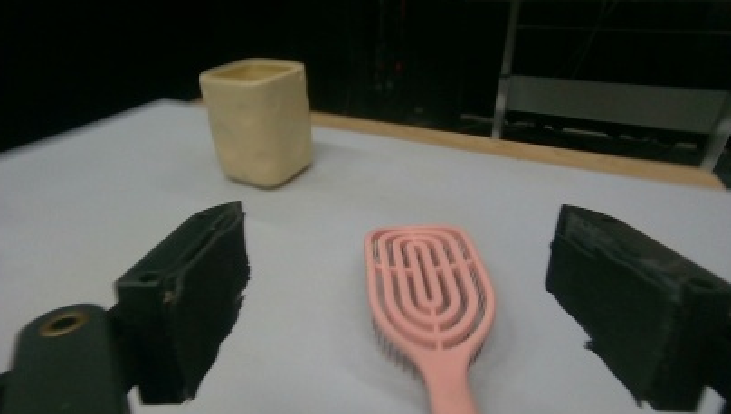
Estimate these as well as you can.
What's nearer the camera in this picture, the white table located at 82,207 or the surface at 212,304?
surface at 212,304
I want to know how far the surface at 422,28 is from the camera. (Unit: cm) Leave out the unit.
173.6
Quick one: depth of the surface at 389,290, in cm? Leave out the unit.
23.1
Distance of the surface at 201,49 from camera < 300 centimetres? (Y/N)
Y
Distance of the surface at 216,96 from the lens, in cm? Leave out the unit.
36.2
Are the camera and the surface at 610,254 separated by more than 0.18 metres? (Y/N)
N
